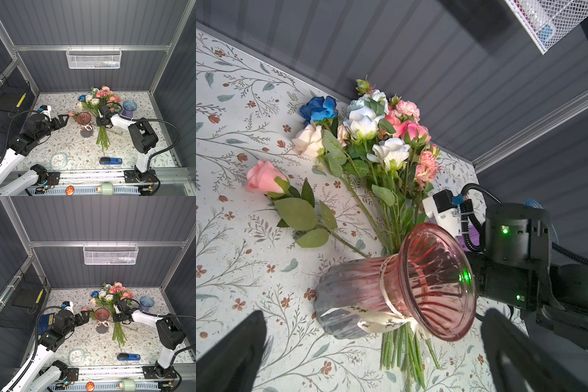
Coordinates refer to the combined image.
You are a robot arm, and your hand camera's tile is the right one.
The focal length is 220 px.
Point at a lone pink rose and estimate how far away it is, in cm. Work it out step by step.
Pixel: (263, 176)
Opposite edges: (262, 192), (271, 163)
Size in pixels = √((271 − 262)² + (192 − 163)²) = 30 px
Real size ≈ 4.3 cm
Depth = focal length × real size ÷ size in pixels = 220 × 4.3 ÷ 30 = 31.5 cm
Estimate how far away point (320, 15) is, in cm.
44.9
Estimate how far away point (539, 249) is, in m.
0.241
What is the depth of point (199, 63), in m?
0.383
